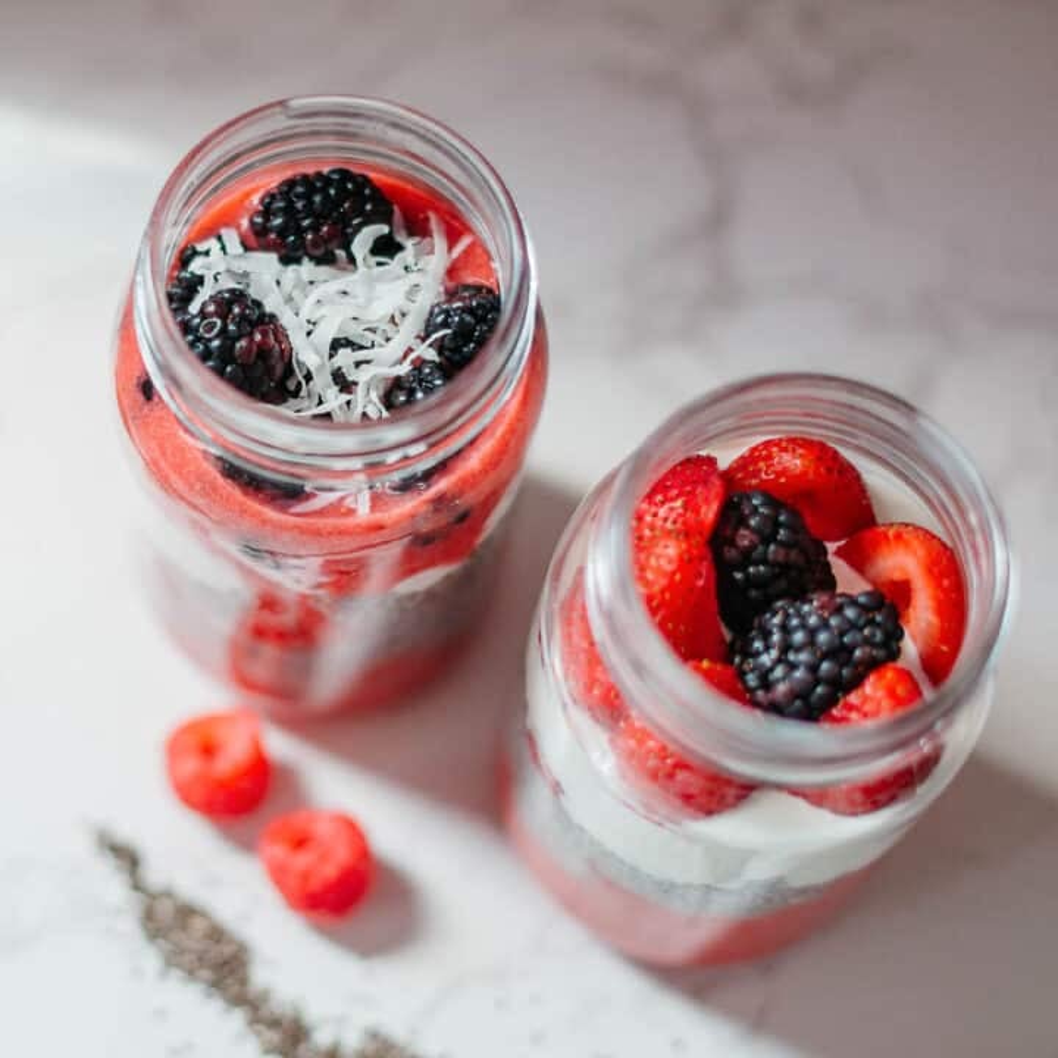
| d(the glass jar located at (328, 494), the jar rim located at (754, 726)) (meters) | 0.10 |
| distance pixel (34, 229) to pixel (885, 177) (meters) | 0.19 |
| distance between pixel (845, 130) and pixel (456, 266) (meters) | 0.14 |
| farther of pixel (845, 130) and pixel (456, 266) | pixel (845, 130) |
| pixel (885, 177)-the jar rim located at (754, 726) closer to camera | jar rim located at (754, 726) |
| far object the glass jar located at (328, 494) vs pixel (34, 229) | pixel (34, 229) |
